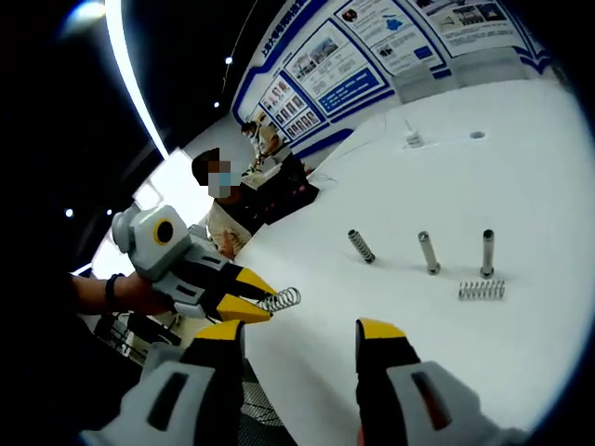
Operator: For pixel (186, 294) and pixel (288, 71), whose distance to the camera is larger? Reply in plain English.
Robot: Pixel (288, 71), it's more distant.
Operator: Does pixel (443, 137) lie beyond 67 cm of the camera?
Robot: no
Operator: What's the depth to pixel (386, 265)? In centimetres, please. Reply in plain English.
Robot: Somewhere near 23.9 cm.
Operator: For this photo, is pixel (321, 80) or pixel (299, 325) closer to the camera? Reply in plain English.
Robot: Pixel (299, 325) is nearer.
